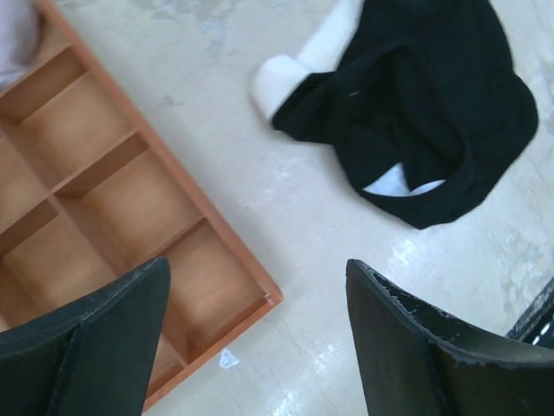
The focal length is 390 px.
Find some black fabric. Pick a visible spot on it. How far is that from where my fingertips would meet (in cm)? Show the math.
Where the fingertips would meet: at (256, 266), depth ≈ 14.8 cm
Black fabric: at (422, 102), depth ≈ 32.9 cm
Forward = object depth - fingertip depth = 32.9 - 14.8 = 18.1 cm
Right of the fingertips ≈ 13.3 cm
Down from the fingertips ≈ -11.0 cm
Straight-line distance = √(forward² + right² + down²) = √(18.1² + 13.3² + (-11.0)²) = 25.0 cm
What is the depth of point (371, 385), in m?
0.108
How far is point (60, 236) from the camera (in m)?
0.334
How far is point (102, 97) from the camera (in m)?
0.339
